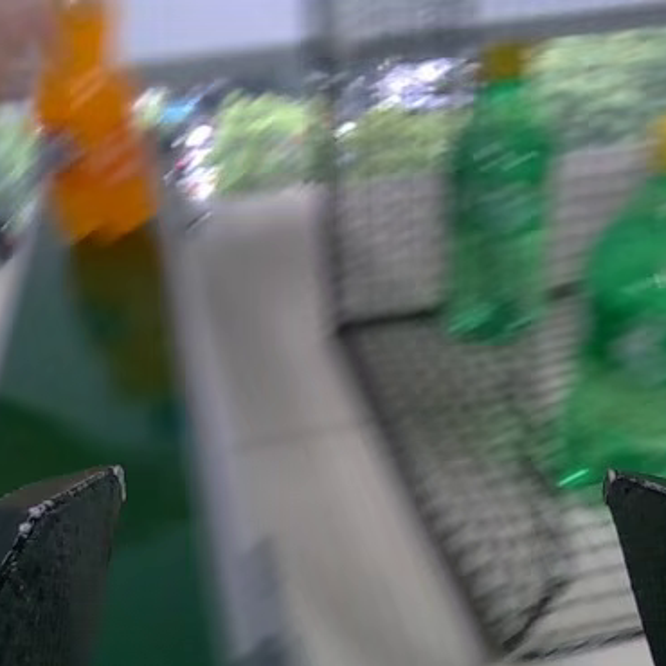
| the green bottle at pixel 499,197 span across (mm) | 51 |
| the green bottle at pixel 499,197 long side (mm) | 160 |
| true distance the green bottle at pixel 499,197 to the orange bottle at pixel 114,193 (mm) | 231 |
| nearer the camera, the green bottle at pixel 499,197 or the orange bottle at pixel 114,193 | green bottle |
